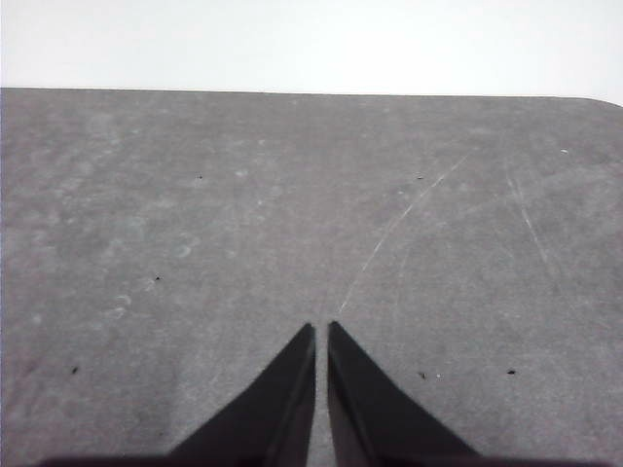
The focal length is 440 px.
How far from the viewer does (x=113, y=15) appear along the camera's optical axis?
2.011 feet

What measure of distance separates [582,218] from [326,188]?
24.1 centimetres

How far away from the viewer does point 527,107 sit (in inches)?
26.37

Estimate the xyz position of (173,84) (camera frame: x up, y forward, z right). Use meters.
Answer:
(0.226, 0.670, -0.221)

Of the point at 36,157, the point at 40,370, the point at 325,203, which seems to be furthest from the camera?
the point at 36,157

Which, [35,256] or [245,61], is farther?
[245,61]

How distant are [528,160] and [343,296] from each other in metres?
0.33

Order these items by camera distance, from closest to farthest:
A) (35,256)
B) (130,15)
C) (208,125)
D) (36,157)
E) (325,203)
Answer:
(35,256), (325,203), (36,157), (208,125), (130,15)

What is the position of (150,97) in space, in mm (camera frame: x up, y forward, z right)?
(198, 649, -249)

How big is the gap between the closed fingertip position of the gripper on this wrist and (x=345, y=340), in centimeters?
1.5

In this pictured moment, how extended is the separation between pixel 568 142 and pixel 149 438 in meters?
0.57

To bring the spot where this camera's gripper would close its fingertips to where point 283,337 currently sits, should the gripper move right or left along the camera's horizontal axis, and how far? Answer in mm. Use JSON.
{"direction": "left", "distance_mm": 23}

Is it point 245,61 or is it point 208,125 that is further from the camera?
point 245,61

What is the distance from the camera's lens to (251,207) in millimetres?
403

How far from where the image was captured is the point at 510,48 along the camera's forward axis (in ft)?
2.13

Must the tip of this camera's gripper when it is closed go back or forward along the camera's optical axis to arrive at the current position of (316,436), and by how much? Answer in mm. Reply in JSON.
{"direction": "forward", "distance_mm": 101}

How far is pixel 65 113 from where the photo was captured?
0.58 meters

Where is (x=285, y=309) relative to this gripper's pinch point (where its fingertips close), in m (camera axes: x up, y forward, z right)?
(-0.023, 0.173, -0.024)

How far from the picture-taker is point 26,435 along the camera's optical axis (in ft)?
0.71

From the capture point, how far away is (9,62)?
2.110ft

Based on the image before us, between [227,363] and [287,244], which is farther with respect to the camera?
[287,244]

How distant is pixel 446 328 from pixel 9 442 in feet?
0.82

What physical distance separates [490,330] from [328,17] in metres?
0.51

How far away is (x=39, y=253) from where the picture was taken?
0.34 metres

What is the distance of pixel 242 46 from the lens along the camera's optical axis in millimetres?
642

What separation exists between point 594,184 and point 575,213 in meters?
0.08

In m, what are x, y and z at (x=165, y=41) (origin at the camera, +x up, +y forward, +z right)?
(0.275, 0.635, -0.221)
